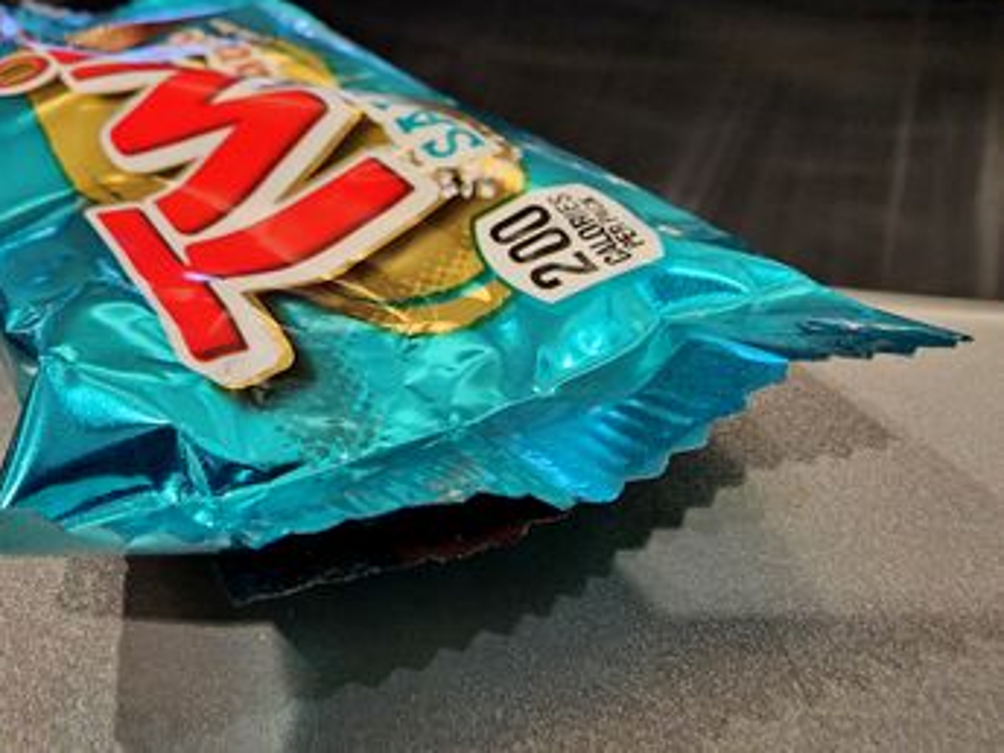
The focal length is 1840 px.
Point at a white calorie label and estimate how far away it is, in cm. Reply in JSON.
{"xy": [564, 240], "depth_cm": 18.4}
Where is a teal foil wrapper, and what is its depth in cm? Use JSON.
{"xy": [313, 284], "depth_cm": 18.1}
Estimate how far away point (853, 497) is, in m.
0.183
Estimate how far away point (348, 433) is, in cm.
16.3
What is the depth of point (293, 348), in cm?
17.3
